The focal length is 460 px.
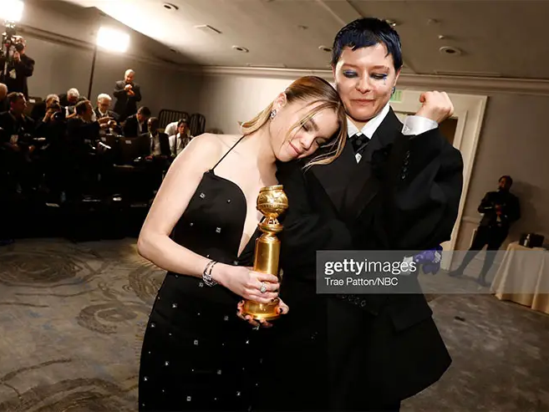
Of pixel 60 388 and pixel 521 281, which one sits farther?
pixel 521 281

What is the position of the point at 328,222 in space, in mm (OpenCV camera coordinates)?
(172, 53, 1472)

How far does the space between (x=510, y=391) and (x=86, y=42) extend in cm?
1095

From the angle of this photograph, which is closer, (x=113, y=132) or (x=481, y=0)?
(x=481, y=0)

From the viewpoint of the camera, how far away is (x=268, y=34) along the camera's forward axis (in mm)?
8812

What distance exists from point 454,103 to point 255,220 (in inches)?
311

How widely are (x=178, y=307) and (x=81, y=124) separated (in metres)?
5.62

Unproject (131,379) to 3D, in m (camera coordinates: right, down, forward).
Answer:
(-1.04, 1.27, 3.38)

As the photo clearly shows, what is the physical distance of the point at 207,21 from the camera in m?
8.93

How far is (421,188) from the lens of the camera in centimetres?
123

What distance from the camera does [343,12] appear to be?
22.2 feet

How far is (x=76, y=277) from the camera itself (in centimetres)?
520

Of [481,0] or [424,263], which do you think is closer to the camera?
[424,263]

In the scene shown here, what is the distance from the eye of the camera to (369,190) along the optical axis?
140cm

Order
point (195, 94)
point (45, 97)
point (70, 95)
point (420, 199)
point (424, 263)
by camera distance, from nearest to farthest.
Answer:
1. point (420, 199)
2. point (424, 263)
3. point (70, 95)
4. point (45, 97)
5. point (195, 94)

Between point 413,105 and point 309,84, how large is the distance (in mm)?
8194

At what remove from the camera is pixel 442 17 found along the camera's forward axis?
6076mm

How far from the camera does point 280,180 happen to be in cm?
166

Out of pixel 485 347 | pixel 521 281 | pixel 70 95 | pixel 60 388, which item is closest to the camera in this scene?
pixel 60 388

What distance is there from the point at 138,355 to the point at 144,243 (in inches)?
98.6

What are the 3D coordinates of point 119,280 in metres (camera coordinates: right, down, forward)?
(-1.79, 0.86, 5.36)

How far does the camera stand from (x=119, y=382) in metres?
3.32

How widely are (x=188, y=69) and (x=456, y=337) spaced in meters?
10.8
